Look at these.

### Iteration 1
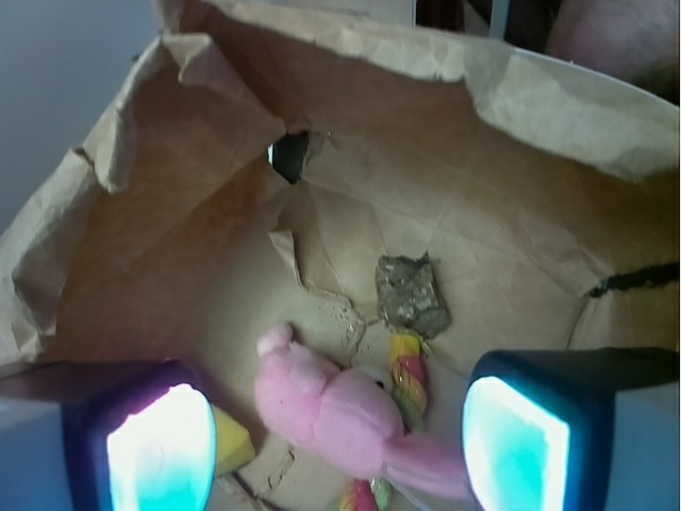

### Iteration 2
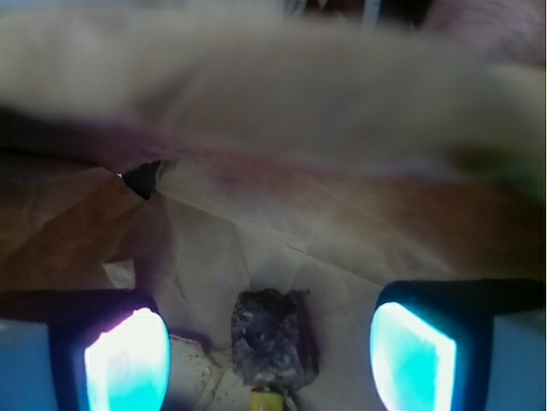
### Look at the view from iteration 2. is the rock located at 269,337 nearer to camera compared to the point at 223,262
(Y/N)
Y.

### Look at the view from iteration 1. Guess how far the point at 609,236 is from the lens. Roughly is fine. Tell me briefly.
Close to 13 cm.

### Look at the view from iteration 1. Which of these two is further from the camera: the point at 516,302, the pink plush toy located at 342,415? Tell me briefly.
The point at 516,302 is farther.

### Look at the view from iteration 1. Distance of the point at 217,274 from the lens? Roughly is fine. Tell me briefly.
Roughly 20 cm from the viewpoint.

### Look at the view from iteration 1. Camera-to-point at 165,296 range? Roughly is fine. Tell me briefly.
Maybe 18 cm.

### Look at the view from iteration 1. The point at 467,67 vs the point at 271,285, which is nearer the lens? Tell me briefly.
the point at 467,67

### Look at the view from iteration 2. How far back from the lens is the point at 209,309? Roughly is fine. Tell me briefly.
Depth: 13 cm.

